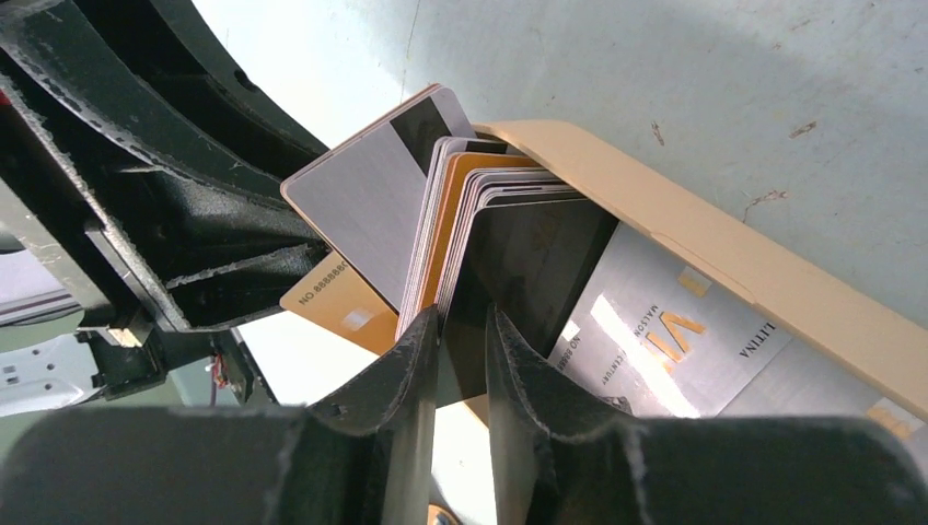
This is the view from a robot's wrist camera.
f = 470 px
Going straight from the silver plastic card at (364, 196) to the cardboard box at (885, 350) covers 0.124 m.
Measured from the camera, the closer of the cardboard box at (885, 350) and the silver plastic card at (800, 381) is the cardboard box.
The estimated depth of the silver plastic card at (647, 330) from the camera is 0.147 m.
